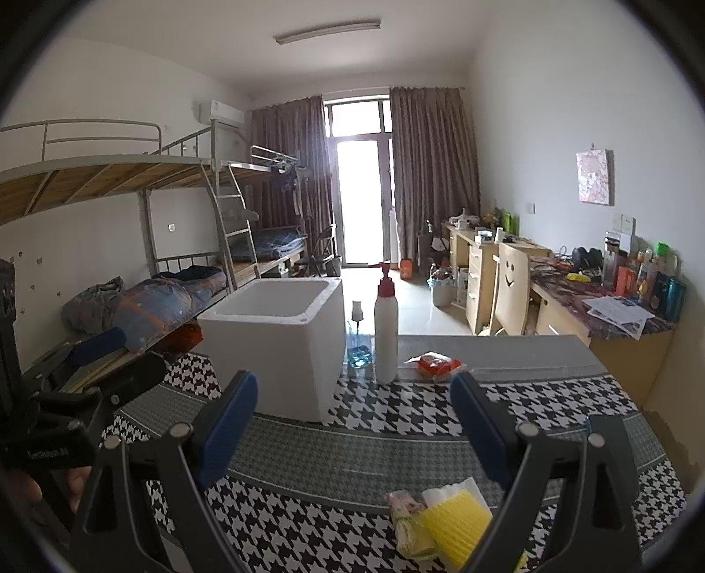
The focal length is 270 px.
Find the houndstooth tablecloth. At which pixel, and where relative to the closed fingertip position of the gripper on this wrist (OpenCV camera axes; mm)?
[396, 414], offset (62, 129, 235)

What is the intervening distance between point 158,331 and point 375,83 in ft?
13.110

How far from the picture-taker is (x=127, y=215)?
1761 millimetres

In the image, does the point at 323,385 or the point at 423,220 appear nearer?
the point at 323,385

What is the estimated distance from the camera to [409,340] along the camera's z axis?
1.846 ft

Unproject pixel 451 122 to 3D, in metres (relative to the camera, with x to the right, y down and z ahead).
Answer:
(1.377, -2.490, 3.002)

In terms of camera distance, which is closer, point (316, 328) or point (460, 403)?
point (460, 403)

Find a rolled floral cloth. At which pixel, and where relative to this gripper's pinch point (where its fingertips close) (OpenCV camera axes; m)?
(407, 519), offset (0.047, 0.159, 0.049)

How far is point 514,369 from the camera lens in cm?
42.4

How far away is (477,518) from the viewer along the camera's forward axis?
163mm

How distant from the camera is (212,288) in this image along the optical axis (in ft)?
5.928

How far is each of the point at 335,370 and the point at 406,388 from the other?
12.0cm

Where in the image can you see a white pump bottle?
(385,326)

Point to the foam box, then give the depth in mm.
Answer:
(282, 347), 313 mm

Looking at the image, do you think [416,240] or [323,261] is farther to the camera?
[416,240]

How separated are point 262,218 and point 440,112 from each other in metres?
3.132

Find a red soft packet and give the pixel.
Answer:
(435, 366)

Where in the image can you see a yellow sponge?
(458, 524)

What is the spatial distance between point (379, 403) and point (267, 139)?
4313 mm

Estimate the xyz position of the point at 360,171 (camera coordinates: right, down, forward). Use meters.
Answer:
(0.106, -1.893, 3.655)

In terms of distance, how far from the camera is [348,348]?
1.608 feet

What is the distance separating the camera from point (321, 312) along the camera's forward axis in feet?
1.116

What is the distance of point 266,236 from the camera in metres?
3.570
